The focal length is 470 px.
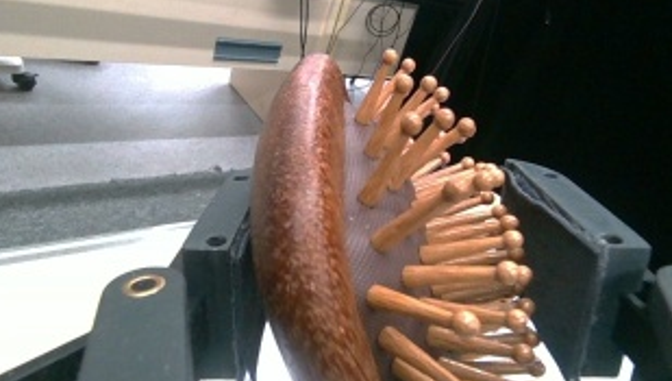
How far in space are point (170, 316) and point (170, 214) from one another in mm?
1278

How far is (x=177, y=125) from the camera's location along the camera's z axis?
1.630 meters

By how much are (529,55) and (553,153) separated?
295 mm

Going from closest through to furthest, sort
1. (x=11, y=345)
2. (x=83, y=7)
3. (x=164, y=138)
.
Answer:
(x=11, y=345) → (x=83, y=7) → (x=164, y=138)

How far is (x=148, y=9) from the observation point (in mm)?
1167

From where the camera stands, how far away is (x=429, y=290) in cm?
9.5

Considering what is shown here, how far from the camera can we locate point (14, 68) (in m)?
1.509

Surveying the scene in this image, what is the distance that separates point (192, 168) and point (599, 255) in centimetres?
146.5

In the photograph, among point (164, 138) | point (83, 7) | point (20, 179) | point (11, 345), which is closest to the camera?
point (11, 345)

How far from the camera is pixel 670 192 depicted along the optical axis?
1.090 metres

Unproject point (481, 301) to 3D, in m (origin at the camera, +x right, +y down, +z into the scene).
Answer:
(0.028, 0.021, 0.092)

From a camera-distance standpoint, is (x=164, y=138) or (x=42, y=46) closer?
(x=42, y=46)

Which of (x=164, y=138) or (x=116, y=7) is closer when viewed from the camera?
(x=116, y=7)

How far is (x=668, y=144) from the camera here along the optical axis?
1.083m

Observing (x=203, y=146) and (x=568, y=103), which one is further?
(x=203, y=146)

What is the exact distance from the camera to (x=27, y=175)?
1226mm

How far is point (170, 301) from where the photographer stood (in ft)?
0.222

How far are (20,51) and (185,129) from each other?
1.934 ft

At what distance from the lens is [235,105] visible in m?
1.872

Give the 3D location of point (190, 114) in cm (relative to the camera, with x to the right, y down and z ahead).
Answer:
(-53.3, -27.9, 171.9)

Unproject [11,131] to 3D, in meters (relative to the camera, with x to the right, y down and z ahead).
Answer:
(-0.927, -0.168, 1.343)

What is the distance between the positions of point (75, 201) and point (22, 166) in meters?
0.192

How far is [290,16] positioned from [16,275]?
1.209m
